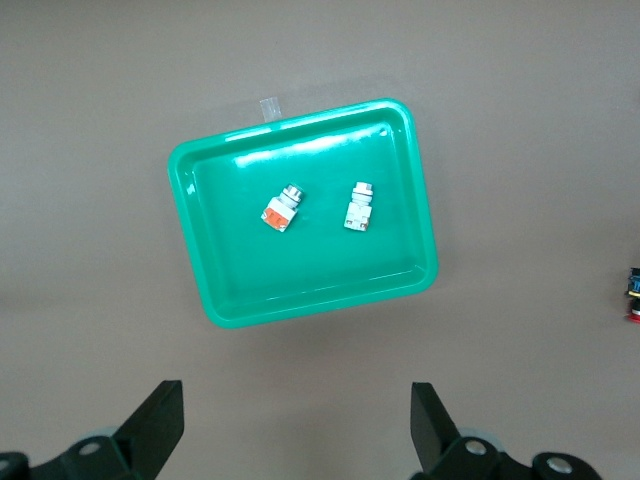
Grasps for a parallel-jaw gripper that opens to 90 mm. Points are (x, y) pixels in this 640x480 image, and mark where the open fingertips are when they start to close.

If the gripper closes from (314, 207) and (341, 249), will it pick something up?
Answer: No

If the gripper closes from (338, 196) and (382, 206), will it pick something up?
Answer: Yes

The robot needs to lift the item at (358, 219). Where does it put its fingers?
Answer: [[340, 201], [377, 210]]

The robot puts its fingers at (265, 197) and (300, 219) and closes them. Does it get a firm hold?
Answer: Yes

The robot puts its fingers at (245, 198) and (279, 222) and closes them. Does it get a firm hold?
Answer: No

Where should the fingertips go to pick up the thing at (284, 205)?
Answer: [[267, 193], [302, 217]]

